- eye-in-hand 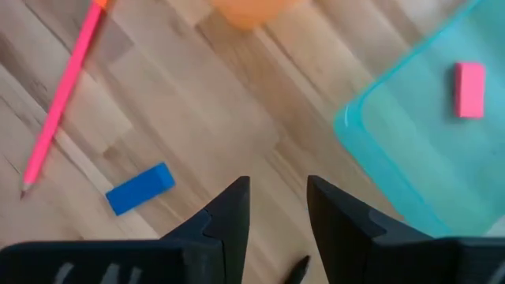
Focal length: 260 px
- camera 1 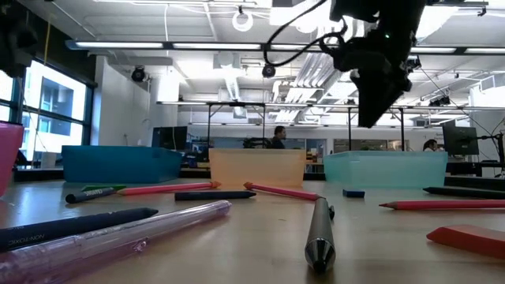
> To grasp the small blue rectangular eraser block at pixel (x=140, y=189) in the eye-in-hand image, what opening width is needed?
21mm.
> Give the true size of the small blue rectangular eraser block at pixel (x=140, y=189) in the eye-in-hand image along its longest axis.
52mm.
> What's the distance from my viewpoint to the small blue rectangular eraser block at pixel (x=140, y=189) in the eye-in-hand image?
199mm.
